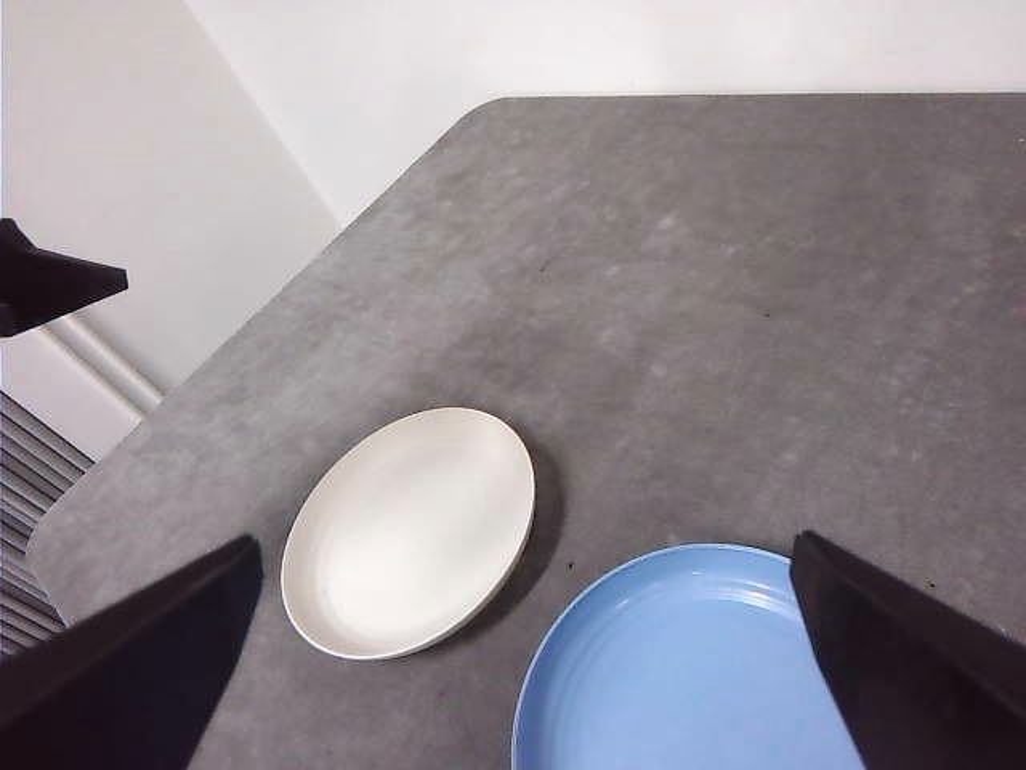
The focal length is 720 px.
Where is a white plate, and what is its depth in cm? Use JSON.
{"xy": [414, 531], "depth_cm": 53.3}
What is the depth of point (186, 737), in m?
0.10
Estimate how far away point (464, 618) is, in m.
0.45
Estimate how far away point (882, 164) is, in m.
0.61
